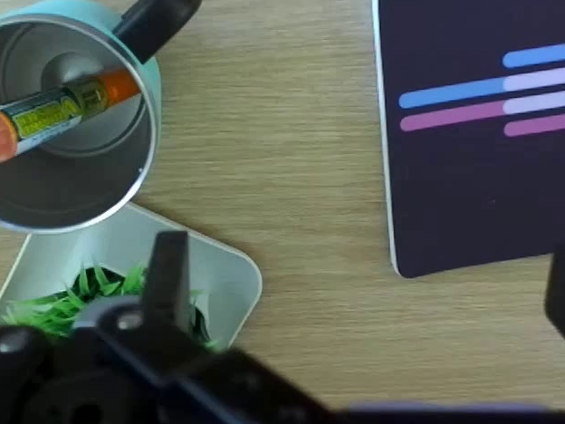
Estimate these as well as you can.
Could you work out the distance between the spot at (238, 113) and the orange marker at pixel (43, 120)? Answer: About 12.2 cm apart.
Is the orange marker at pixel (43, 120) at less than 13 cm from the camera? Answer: No
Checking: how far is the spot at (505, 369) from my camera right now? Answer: I'd estimate 46.1 cm.
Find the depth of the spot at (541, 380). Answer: Its depth is about 46.8 cm.
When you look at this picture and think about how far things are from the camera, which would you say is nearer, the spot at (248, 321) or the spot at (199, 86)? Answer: The spot at (199, 86), by the look of it.
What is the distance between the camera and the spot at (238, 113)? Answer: The depth is 36.9 cm.
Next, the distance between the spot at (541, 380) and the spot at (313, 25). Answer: They're about 28.9 cm apart.
